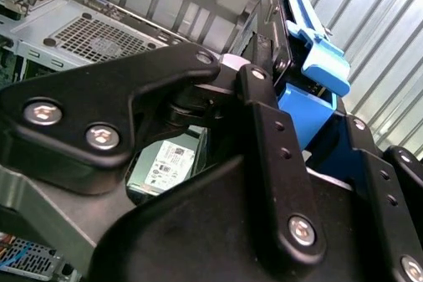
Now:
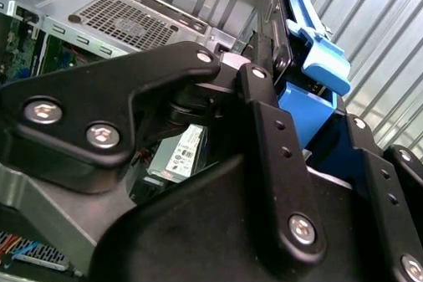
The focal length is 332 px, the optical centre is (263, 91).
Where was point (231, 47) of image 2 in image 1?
hidden
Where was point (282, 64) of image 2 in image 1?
moved
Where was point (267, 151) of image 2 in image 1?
on the gripper
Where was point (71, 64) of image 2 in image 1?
hidden
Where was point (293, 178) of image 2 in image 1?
on the gripper
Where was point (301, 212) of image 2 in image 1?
on the gripper
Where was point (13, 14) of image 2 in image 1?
out of view
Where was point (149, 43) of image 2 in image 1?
hidden
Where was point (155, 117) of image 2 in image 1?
on the gripper
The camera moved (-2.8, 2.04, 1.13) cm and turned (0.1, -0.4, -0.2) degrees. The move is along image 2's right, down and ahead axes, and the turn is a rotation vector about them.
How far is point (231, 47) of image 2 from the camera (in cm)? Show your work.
Match in image 1: hidden, so can't triangulate
Depth by eye: about 47.9 cm
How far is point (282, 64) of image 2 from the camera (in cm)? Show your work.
Match in image 1: it moved, so can't triangulate
Depth by eye: about 13.7 cm
